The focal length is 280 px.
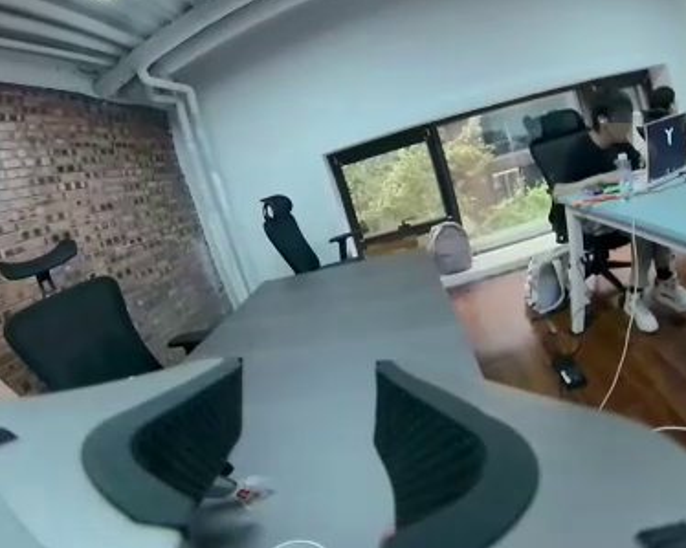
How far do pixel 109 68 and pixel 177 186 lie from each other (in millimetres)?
1105

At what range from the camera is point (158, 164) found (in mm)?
1840

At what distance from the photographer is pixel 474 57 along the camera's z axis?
1.60 m

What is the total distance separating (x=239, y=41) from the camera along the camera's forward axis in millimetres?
1645

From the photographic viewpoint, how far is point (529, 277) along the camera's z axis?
1549mm

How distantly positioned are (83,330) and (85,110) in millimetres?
1551

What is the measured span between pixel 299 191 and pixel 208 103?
112.7cm

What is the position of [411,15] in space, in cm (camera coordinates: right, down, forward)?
(58.5, -189.4, 150.2)

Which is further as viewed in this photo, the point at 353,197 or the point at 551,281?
the point at 353,197

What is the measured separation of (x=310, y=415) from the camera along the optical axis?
47.8cm

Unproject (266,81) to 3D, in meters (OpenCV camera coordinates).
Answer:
(-0.583, -1.507, 1.775)

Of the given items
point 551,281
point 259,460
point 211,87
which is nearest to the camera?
point 259,460

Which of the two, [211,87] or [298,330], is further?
[211,87]

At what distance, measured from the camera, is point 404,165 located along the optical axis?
2118mm

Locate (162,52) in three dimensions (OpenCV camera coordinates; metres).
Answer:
(-1.153, -1.392, 1.176)

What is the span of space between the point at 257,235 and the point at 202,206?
0.59 m

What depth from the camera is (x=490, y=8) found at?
1410 millimetres

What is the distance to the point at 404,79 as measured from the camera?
5.639 ft

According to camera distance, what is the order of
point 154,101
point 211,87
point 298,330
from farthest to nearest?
point 211,87 > point 154,101 > point 298,330

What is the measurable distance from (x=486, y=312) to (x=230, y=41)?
9.292ft

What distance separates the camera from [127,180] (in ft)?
5.03

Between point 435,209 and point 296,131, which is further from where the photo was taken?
point 435,209

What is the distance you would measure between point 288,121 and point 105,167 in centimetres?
140.1
